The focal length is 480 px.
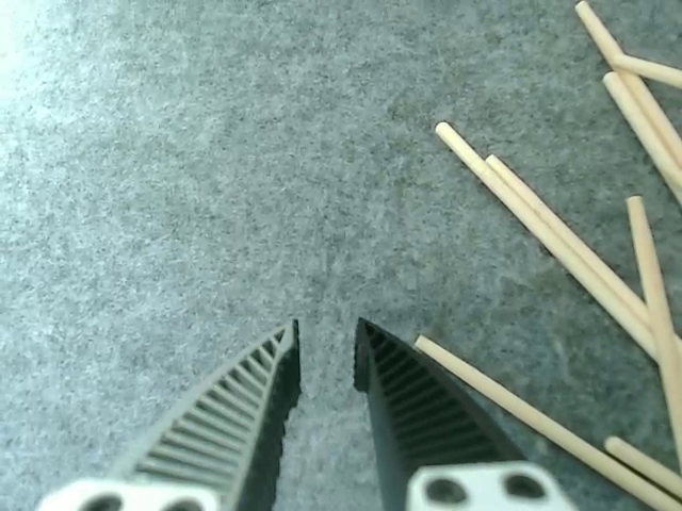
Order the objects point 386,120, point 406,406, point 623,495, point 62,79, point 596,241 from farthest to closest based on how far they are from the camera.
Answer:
1. point 62,79
2. point 386,120
3. point 596,241
4. point 623,495
5. point 406,406

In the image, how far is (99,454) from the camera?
17.8 centimetres

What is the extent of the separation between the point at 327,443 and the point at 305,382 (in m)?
0.022

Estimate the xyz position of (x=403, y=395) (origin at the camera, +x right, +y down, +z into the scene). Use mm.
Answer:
(14, 30, 102)

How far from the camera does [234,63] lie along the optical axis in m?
0.212

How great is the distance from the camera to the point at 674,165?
0.172 meters

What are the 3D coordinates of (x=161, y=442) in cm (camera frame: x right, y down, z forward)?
(-3.2, 3.4, 8.7)

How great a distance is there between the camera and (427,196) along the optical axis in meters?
0.185

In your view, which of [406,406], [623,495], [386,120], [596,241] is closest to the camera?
[406,406]

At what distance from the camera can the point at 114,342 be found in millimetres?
187

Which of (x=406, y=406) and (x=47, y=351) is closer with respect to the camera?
(x=406, y=406)

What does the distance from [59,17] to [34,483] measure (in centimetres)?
20.7

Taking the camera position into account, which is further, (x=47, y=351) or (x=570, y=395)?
(x=47, y=351)

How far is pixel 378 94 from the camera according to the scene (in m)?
0.198

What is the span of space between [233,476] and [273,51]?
18.2cm

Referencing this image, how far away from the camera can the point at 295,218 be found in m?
0.190

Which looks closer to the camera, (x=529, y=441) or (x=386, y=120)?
(x=529, y=441)

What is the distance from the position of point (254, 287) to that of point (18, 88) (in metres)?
0.152

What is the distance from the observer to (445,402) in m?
0.098

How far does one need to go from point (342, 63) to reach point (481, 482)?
17.5cm

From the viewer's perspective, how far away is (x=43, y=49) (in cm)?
22.7

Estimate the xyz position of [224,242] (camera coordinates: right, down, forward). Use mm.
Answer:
(-45, -5, 191)

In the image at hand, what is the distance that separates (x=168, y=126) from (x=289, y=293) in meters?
0.092
